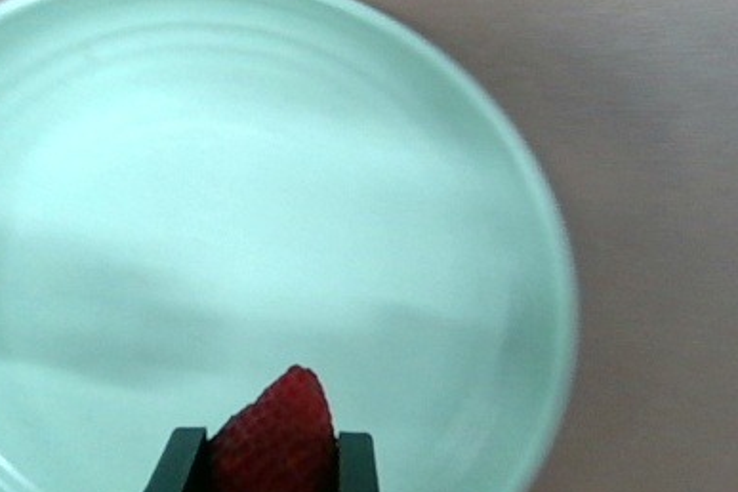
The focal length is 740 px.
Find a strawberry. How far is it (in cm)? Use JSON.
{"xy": [275, 451], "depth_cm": 14.7}
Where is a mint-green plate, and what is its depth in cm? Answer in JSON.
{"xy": [164, 184], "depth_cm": 20.0}
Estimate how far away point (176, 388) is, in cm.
21.9
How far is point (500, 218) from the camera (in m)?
0.196
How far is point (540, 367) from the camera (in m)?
0.205
